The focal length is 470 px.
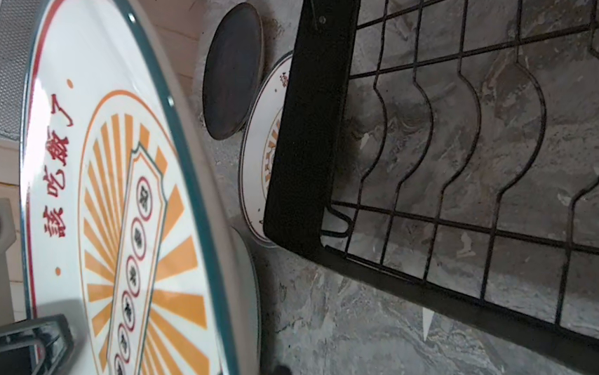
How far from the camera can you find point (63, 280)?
0.21 meters

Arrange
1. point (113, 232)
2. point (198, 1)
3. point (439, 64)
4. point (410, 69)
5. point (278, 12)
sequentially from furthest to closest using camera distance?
1. point (198, 1)
2. point (278, 12)
3. point (410, 69)
4. point (439, 64)
5. point (113, 232)

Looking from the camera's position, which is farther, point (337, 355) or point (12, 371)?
point (337, 355)

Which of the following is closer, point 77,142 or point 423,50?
point 77,142

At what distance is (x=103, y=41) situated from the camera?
139mm

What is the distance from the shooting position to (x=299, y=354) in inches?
16.17

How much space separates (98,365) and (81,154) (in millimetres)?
77

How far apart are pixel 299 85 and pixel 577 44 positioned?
0.17 meters

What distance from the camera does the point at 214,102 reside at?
0.64m

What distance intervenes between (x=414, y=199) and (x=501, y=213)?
0.06 m

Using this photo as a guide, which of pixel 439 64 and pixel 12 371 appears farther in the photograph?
pixel 439 64

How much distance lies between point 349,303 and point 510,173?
153mm

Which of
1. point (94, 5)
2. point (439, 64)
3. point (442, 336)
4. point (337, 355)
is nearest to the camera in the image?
point (94, 5)

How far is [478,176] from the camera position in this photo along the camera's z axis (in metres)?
0.28

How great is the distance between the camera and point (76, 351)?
0.20 meters

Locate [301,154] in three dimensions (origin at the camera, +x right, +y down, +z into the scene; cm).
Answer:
(-0.1, -2.4, 34.6)

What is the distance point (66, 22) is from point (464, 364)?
10.02 inches

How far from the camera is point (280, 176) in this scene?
1.110 ft

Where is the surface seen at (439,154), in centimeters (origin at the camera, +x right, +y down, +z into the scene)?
(8.7, -2.1, 31.1)

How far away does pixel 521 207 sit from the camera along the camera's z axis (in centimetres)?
26.1

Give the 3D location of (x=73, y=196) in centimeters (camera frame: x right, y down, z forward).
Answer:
(-9.6, 0.3, 19.1)

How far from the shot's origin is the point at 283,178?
0.34 metres

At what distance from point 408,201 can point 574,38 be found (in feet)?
0.43
